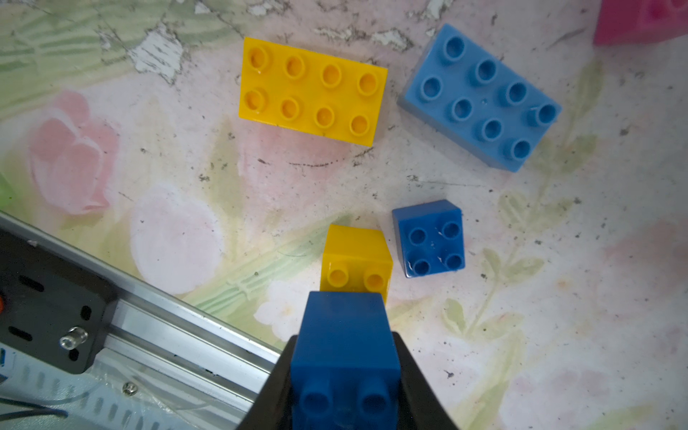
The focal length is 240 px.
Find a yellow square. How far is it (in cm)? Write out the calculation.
Pixel: (356, 256)
Edges: (323, 255), (392, 268)
Size in the image = sqrt((392 - 323)^2 + (268 - 255)^2) = 70 px
Physical size ≈ 3.2 cm
Distance from the camera = focal length * physical size / size in the image = 240 * 3.2 / 70 = 11.0 cm
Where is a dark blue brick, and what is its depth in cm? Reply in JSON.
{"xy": [344, 334], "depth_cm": 8.2}
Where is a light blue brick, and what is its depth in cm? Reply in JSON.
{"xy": [479, 96], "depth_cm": 10.7}
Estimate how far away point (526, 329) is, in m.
0.158
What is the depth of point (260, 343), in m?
0.168
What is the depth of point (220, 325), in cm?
16.5
